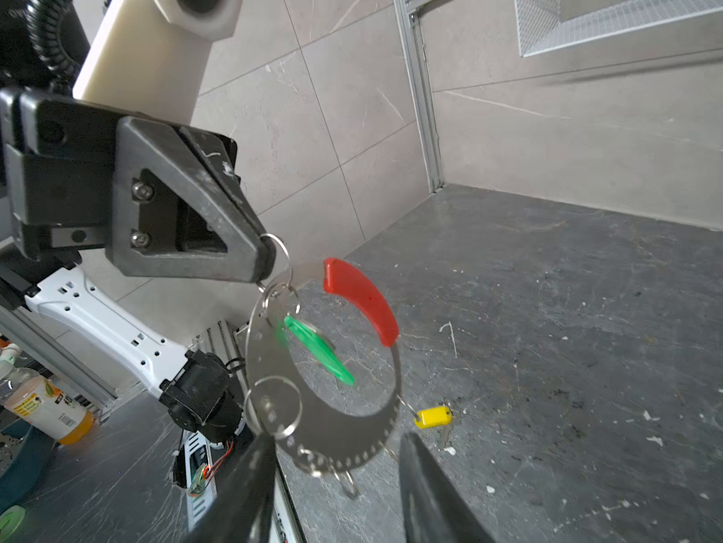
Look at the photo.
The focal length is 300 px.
The left/right displacement of the yellow-tagged key at (x=433, y=417) relative to the tool tip is 129 mm to the right.
To be level with the yellow-tagged key at (x=433, y=417), the gripper must still advance 212 mm.
